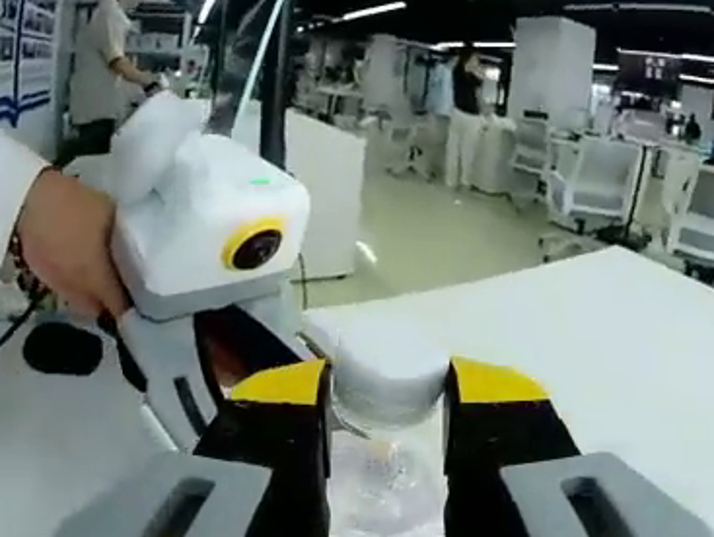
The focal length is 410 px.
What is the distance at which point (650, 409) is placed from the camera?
0.36 meters

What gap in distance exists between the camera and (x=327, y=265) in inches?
83.02

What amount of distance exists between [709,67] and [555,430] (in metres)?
6.09

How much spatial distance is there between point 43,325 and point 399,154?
4506 mm

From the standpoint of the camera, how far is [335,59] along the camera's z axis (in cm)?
476.0

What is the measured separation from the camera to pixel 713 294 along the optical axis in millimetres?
590

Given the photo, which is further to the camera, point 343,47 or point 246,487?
point 343,47

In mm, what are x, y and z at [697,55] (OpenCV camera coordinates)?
(4485, -2481, 3430)

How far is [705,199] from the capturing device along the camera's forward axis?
1.68m

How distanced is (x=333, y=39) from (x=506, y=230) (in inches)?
134.12

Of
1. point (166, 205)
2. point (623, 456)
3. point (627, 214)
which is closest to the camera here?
point (166, 205)

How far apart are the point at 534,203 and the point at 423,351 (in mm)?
3982

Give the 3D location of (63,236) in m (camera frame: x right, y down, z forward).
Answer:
(-0.148, -0.007, 0.169)

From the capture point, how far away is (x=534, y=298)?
1.959ft

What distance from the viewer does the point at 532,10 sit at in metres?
4.43

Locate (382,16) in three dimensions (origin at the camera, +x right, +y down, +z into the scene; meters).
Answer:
(0.306, -3.215, 4.564)

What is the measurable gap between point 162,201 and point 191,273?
28 mm

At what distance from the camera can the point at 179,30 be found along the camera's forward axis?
3860mm

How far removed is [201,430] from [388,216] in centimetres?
308.4

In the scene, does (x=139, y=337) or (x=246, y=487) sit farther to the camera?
(x=139, y=337)

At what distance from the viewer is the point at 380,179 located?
13.682 feet

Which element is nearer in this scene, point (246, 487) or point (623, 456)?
point (246, 487)

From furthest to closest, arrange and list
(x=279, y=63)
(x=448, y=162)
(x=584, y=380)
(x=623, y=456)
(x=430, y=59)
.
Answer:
(x=430, y=59) → (x=448, y=162) → (x=279, y=63) → (x=584, y=380) → (x=623, y=456)
